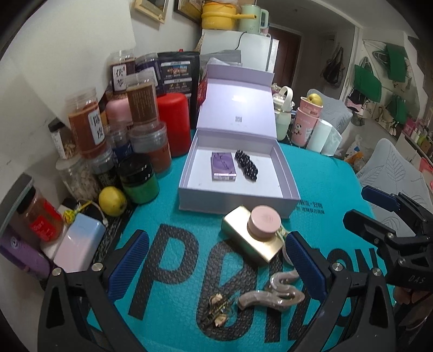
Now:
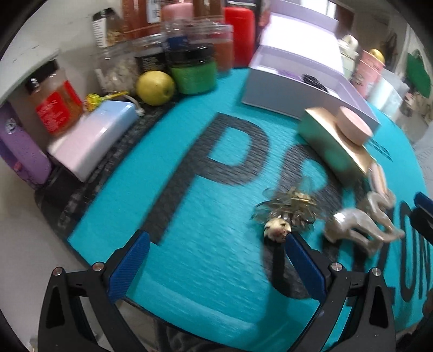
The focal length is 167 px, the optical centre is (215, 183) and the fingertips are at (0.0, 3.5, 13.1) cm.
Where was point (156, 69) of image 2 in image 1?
[110, 184]
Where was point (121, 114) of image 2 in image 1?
[94, 232]
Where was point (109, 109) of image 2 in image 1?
[85, 227]
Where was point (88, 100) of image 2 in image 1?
[65, 215]
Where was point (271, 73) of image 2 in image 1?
[194, 189]
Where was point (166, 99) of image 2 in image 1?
[122, 212]
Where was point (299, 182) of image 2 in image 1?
[219, 274]
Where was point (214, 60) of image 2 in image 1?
[154, 172]
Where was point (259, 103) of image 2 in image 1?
[191, 208]
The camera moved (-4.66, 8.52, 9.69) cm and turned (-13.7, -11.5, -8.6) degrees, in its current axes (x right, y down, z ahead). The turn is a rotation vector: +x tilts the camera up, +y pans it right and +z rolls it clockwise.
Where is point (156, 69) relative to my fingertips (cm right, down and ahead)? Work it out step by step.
Match in image 1: (110, 184)
Lens distortion: too large to triangulate
Depth ~ 20.8 cm
Right of the camera ~ -9.4 cm
Down from the camera ~ -18.0 cm
From the fingertips = (right, down, depth) - fingertips = (-9.4, -18.0, 20.8) - (0.0, 3.5, 13.1) = (-9.4, -21.5, 7.7) cm
Between the fingers? no
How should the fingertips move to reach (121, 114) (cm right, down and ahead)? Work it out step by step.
Match in image 1: (94, 232)
Lens distortion: too large to triangulate
Depth ~ 17.2 cm
Right of the camera ~ -11.8 cm
Down from the camera ~ -8.6 cm
From the fingertips = (right, down, depth) - fingertips = (-11.8, -8.6, 17.2) - (0.0, 3.5, 13.1) = (-11.8, -12.1, 4.1) cm
Between the fingers? no
